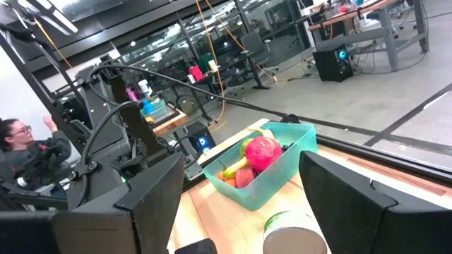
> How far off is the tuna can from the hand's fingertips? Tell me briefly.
25.1 centimetres away.
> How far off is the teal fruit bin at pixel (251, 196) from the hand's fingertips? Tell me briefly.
37.8 centimetres away.
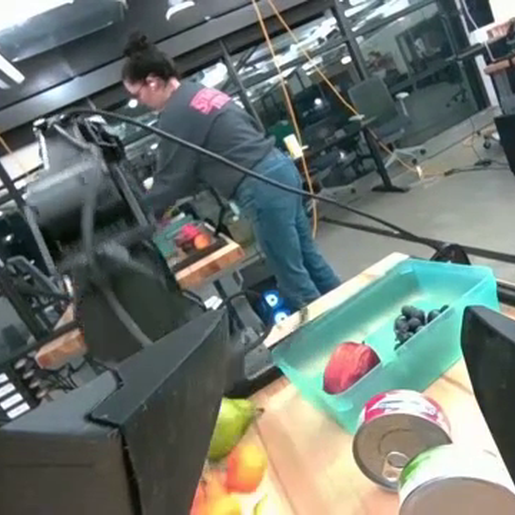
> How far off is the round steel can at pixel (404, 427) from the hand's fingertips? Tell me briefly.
30.7 centimetres away.
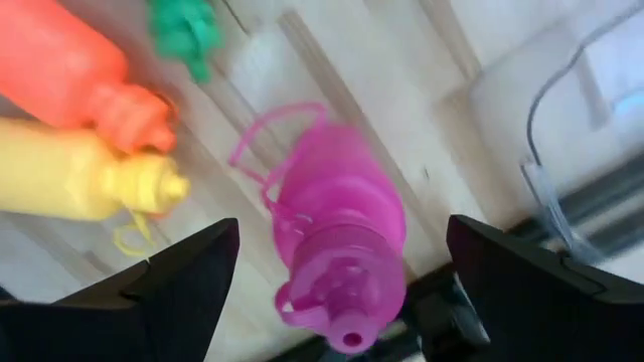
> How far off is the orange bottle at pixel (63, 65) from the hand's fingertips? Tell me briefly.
21.9 centimetres away.
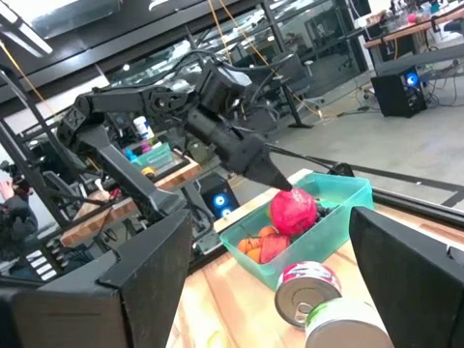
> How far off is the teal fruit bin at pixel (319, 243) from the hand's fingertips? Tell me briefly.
41.5 centimetres away.
